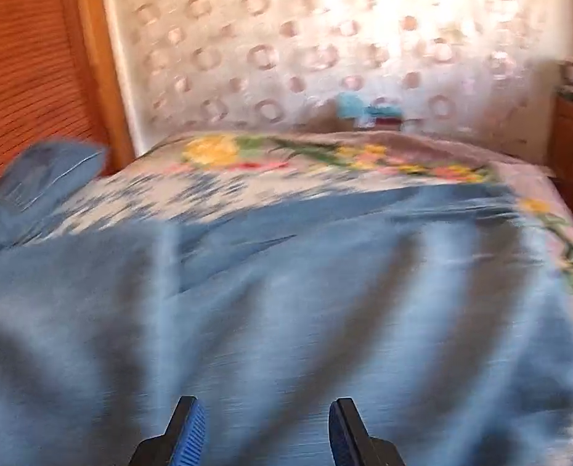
| nearer of the spot at (554, 163) and the spot at (305, 425) | The spot at (305, 425). |
| extra camera distance the spot at (314, 44) compared to the spot at (36, 91) | 0.87 meters. |
| the spot at (181, 131) camera depth | 2.21 meters. |
| proximity winner the spot at (226, 320) vs the spot at (195, 34) | The spot at (226, 320). |
